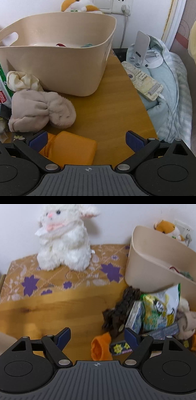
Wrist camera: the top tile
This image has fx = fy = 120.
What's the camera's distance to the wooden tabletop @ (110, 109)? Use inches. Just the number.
9.0
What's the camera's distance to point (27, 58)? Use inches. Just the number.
6.3
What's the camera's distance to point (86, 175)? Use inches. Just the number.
1.9
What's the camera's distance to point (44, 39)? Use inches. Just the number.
13.1
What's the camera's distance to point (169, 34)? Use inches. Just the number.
18.5
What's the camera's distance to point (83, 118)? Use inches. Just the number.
8.4
